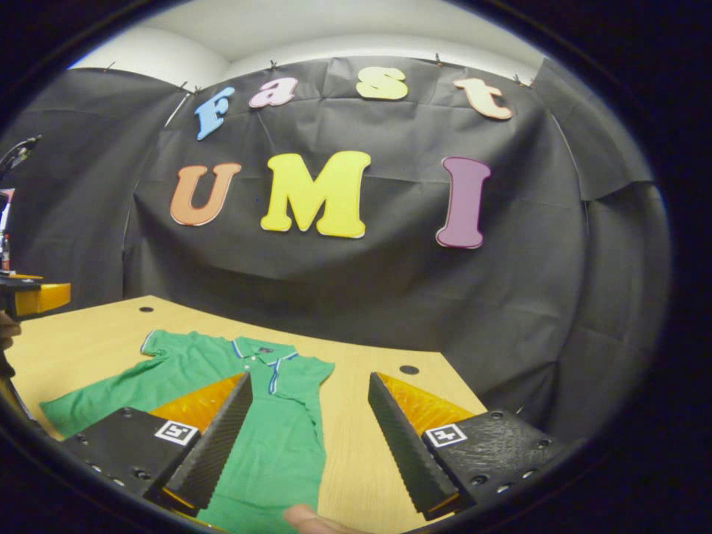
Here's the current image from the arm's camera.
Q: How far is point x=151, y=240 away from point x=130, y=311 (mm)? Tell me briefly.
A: The straight-line distance between point x=151, y=240 and point x=130, y=311 is 390 millimeters.
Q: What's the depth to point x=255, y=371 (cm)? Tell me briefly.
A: Point x=255, y=371 is at a depth of 42.1 centimeters.
